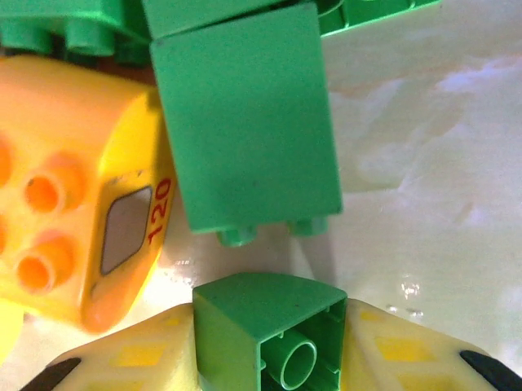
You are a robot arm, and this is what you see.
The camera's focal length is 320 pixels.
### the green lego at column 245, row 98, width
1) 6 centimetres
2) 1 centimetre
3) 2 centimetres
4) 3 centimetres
4)

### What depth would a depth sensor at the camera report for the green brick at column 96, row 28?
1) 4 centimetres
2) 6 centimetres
2)

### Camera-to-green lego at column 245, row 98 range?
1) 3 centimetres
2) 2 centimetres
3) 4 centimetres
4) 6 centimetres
4)

